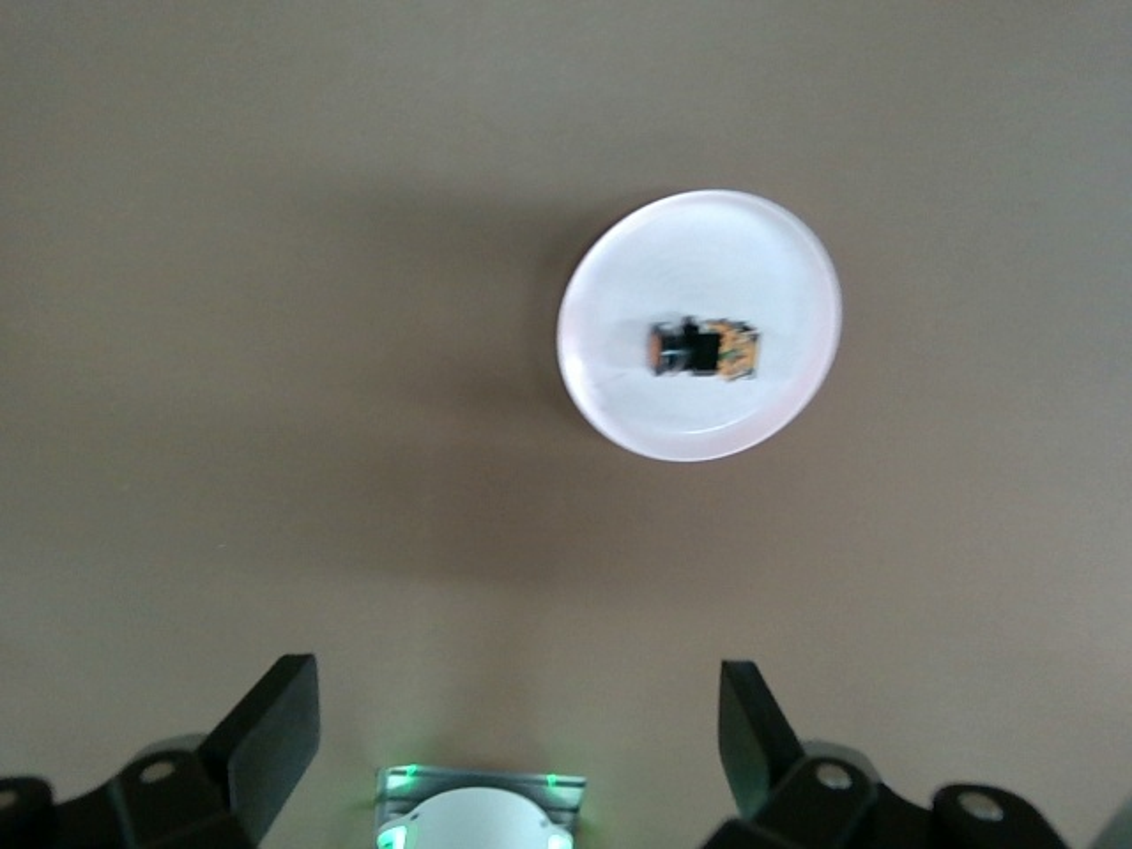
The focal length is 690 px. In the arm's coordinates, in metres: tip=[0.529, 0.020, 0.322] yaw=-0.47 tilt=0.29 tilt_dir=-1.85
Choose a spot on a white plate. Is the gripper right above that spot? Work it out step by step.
White plate: at (704, 255)
Spot straight below the gripper: (520, 327)
Error right in the picture: about 0.121 m
Error up in the picture: about 0.047 m
Picture right, in the arm's axes = (cos(yaw), sin(yaw)) = (cos(-0.47), sin(-0.47)) = (0.892, -0.453)
Picture up, in the arm's axes = (-sin(yaw), cos(yaw)) = (0.453, 0.892)
Move = error right * picture right + error up * picture up = 0.121 * (0.892, -0.453) + 0.047 * (0.453, 0.892) = (0.129, -0.013) m
New position = tip + move = (0.529, 0.020) + (0.129, -0.013) = (0.658, 0.007) m
Length of the move = sqrt(0.129^2 + (-0.013)^2) = 0.130 m
Lined up (within 0.02 m)? 0.130 >= 0.02, so no
